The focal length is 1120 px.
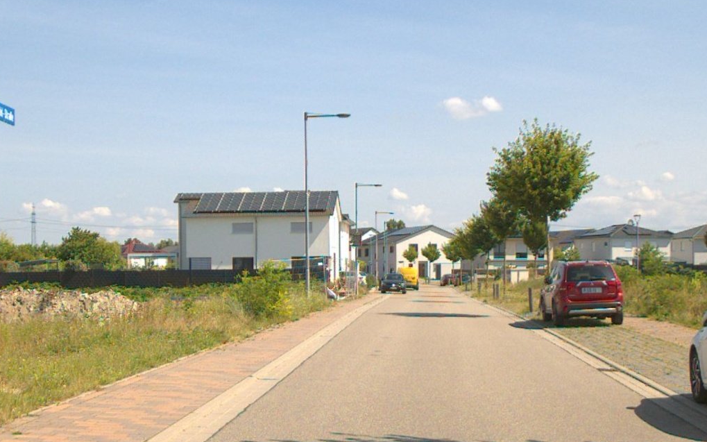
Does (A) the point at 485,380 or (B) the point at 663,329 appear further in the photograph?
(B) the point at 663,329

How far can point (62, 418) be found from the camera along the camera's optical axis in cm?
1102

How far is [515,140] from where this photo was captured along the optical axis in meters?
37.1

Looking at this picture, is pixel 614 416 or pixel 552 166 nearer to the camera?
pixel 614 416

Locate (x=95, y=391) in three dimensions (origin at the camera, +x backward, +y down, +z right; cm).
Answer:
(-1353, 199, -317)

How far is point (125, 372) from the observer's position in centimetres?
1547

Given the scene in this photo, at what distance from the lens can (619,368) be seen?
18560 mm

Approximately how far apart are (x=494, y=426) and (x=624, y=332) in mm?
16181

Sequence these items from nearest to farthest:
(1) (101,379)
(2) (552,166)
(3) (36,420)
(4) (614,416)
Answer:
(3) (36,420), (4) (614,416), (1) (101,379), (2) (552,166)

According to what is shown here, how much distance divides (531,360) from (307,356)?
154 inches

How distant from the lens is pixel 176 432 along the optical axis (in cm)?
1034

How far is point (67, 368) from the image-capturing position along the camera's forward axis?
15925 mm

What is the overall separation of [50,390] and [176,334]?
10.9 metres

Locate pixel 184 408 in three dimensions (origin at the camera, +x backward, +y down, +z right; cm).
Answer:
(-1201, 194, -183)

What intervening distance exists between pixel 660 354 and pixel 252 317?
38.1 ft

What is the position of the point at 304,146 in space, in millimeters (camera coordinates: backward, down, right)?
(-38588, -2432, -1681)

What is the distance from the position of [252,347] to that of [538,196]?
55.4 ft

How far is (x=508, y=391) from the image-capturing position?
1471 centimetres

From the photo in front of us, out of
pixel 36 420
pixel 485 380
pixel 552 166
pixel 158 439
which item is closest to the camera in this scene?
pixel 158 439

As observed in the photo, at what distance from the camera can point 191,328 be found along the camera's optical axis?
2477 cm

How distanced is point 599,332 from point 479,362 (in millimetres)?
8607

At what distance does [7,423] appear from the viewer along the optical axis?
10444mm

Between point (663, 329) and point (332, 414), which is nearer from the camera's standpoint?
point (332, 414)
